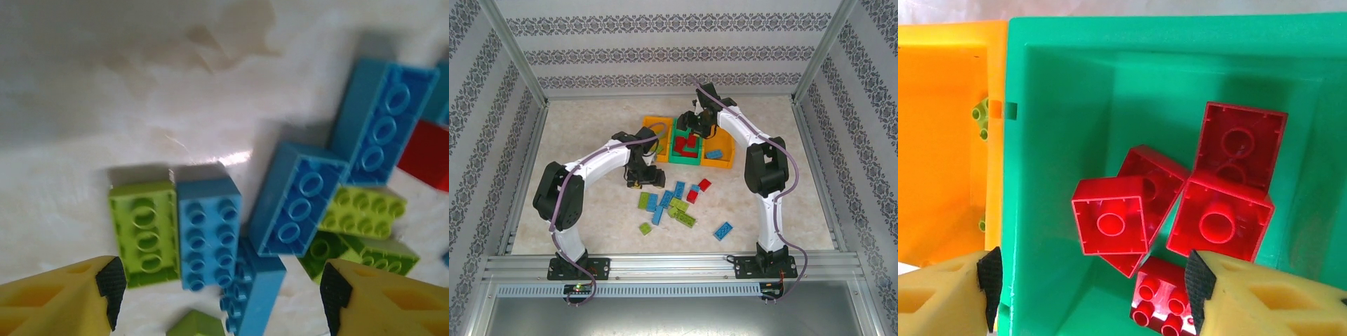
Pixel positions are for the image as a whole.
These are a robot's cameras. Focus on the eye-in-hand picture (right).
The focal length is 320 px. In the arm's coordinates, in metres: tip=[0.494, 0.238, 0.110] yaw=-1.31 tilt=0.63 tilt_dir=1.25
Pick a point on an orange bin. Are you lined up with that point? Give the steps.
Orange bin: at (914, 112)
Where the gripper would land if lowered vertically: (1166, 205)
Error right in the image ≈ -0.161 m
Error up in the image ≈ 0.044 m
Image right, in the arm's axes = (cos(yaw), sin(yaw)) = (cos(-1.31), sin(-1.31)) = (0.258, -0.966)
Image up, in the arm's axes = (-sin(yaw), cos(yaw)) = (0.966, 0.258)
Move = error right × image right + error up × image up = -0.161 × (0.258, -0.966) + 0.044 × (0.966, 0.258) = (0.001, 0.167) m
New position = tip + move = (0.494, 0.238) + (0.001, 0.167) = (0.495, 0.405) m
Distance to move = √(0.001² + 0.167²) = 0.167 m
Lined up (within 0.02 m)? 0.167 ≥ 0.02, so no
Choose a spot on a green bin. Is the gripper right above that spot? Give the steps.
Green bin: at (1060, 40)
Where the gripper would land if lowered vertically: (1166, 205)
Error right in the image ≈ -0.021 m
Error up in the image ≈ 0.069 m
Image right, in the arm's axes = (cos(yaw), sin(yaw)) = (cos(-1.31), sin(-1.31)) = (0.258, -0.966)
Image up, in the arm's axes = (-sin(yaw), cos(yaw)) = (0.966, 0.258)
Move = error right × image right + error up × image up = -0.021 × (0.258, -0.966) + 0.069 × (0.966, 0.258) = (0.061, 0.038) m
New position = tip + move = (0.494, 0.238) + (0.061, 0.038) = (0.555, 0.276) m
Distance to move = √(0.061² + 0.038²) = 0.072 m
Lined up (within 0.02 m)? 0.072 ≥ 0.02, so no
